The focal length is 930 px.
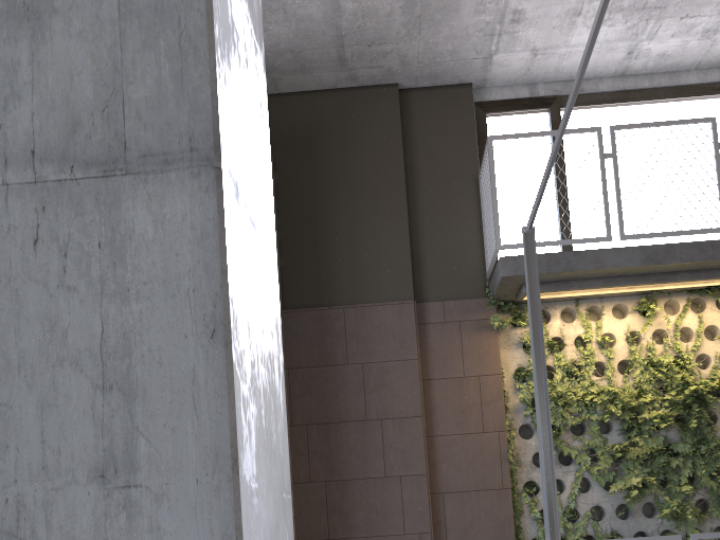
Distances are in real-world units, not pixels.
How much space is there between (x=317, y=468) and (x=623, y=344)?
2932mm

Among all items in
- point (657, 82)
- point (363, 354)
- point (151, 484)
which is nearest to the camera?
point (151, 484)

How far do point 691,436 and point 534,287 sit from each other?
381 cm

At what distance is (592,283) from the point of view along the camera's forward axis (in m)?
7.70

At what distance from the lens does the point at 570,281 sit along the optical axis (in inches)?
304

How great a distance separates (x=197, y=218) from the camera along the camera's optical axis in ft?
3.59

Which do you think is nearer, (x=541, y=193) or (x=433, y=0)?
(x=541, y=193)

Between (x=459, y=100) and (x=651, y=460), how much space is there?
3.65 meters

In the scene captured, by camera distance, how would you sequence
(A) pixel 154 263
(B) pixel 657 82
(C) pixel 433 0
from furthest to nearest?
(B) pixel 657 82 > (C) pixel 433 0 > (A) pixel 154 263

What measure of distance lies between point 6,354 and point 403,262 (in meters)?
7.30

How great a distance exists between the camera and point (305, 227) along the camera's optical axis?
8447mm

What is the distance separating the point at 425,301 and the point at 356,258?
713 mm

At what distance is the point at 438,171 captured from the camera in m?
8.66

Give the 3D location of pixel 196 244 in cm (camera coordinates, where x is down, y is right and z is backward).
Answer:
(-3, -19, -109)

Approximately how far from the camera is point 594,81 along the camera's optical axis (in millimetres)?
8955

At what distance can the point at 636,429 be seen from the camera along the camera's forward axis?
315 inches

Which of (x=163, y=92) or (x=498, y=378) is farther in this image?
(x=498, y=378)

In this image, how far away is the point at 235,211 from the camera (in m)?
1.19

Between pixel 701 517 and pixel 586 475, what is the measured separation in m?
1.05

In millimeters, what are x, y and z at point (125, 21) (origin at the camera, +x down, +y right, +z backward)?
(-285, -275, -1163)

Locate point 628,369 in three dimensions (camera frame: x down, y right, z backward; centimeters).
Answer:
(87, 238, -821)

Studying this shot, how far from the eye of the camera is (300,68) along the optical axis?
8.40 meters

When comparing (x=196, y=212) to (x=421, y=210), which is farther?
(x=421, y=210)
